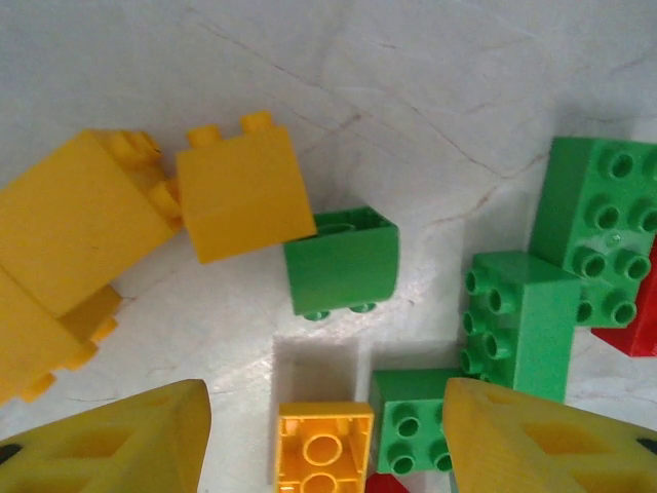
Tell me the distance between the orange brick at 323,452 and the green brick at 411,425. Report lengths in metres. 0.032 m
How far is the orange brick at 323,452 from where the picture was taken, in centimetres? 13.8 cm
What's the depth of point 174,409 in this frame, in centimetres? 7.4 cm
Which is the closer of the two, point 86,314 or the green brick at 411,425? Point 86,314
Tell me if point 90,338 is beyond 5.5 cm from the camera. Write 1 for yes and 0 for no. 1
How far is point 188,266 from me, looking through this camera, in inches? 5.3 in
